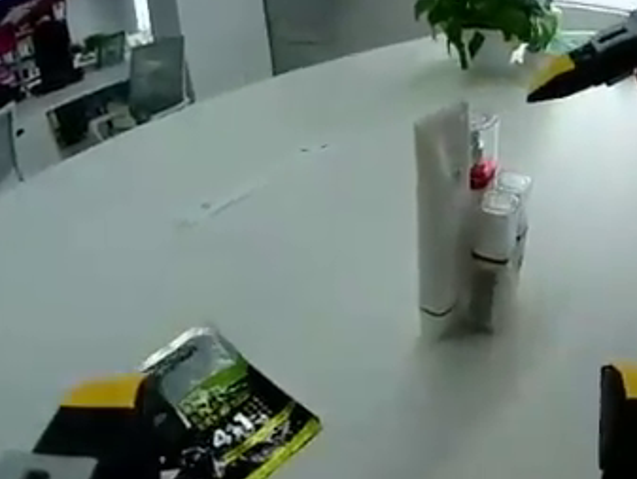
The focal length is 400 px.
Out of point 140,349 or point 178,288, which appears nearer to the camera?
point 140,349

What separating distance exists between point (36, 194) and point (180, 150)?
14.12 inches

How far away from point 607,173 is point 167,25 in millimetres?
2926

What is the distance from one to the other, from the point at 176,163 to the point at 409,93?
1.726ft

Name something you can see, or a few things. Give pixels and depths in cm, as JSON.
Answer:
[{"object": "green sachet", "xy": [223, 419], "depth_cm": 27.8}, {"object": "white tube", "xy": [439, 209], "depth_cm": 23.4}]

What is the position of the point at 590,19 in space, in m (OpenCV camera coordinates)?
(1.511, -1.210, 1.598)

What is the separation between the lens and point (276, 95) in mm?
970

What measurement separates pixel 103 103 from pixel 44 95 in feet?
1.80

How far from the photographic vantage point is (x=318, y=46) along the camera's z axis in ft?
10.29

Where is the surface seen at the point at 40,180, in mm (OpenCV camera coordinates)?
(-673, -113, 779)

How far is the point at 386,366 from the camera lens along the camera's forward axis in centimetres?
29.8

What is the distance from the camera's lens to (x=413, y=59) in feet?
3.74

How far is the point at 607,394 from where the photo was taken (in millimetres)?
85

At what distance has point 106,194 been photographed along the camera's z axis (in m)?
0.64

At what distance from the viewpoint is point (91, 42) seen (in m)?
3.21

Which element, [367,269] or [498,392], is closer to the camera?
[498,392]

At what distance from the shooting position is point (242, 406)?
11.24 inches

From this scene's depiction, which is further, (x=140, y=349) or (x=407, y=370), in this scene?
(x=140, y=349)
